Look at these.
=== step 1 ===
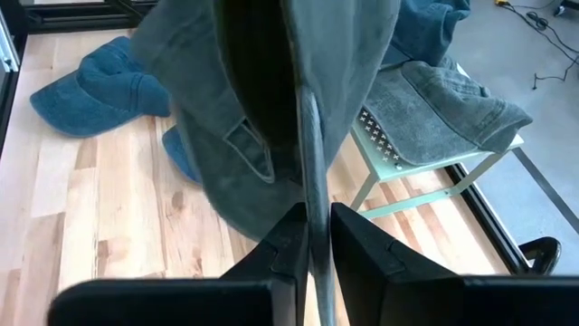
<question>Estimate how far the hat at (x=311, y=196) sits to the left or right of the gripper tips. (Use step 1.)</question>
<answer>left 0.2 inches</answer>
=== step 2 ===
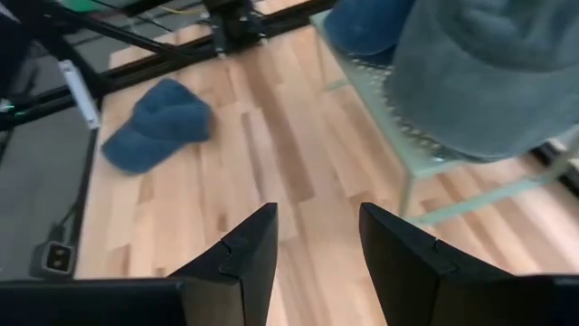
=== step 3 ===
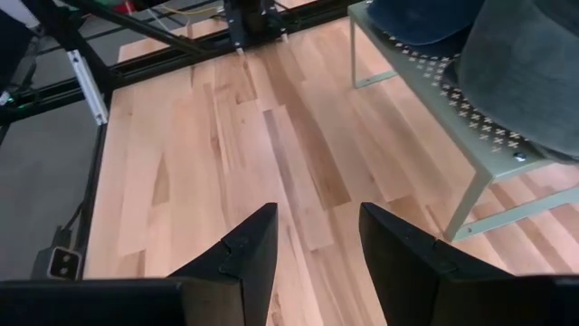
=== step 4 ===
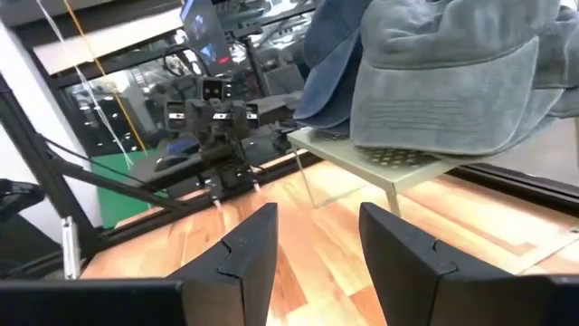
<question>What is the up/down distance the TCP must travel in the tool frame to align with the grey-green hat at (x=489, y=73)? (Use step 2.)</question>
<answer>up 1.6 inches</answer>
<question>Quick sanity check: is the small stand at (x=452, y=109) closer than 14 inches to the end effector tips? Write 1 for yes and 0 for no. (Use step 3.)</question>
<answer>1</answer>
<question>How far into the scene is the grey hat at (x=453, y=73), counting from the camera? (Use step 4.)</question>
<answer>9.5 inches</answer>
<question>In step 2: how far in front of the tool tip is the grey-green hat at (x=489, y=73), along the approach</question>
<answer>6.3 inches</answer>
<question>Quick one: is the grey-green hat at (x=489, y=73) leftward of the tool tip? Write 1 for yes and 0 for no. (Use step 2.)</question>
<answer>0</answer>
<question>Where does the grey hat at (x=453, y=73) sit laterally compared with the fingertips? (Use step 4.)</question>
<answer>right 4.7 inches</answer>
